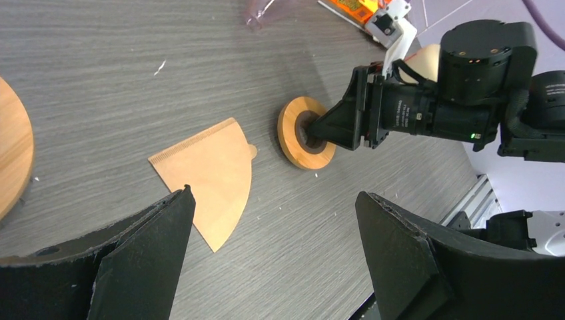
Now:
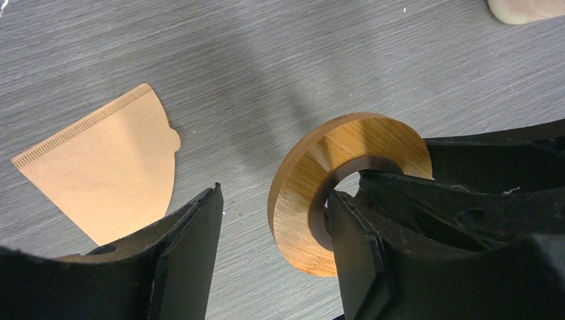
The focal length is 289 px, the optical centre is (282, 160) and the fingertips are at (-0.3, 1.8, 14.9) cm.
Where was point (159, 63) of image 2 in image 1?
[239, 107]
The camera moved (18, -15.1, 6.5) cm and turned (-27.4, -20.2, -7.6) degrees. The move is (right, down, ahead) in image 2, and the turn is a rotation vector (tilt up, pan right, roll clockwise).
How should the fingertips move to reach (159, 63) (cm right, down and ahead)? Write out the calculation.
In image 1: (239, 107)
Lens distortion: small
Without the rotation = (239, 107) rotated by (27.4, 20.2, 7.6) degrees = (367, -67)
Parallax in x = 367 - 159 = 208 px
Pixels from centre = 367 - 282 = 85 px
Depth = (focal length · move right - pixels from centre · move ahead) / parallax = (289 · 18 - 85 · 6.5) / 208 = (5202 - 552.5) / 208 = 4649.5 / 208 = 22.4 cm
Right of the camera = (x - centre x) · depth / focal length = (159 - 282) · 22.4 / 289 = -9.5 cm
Down from the camera = (y - centre y) · depth / focal length = (63 - 160) · 22.4 / 289 = -7.5 cm
Offset = (right, down, depth) - fingertips = (-9.5, -7.5, 22.4) - (-0.3, 1.8, 14.9) = (-9.2, -9.3, 7.5) cm
Would the fingertips close on that exact spot? no
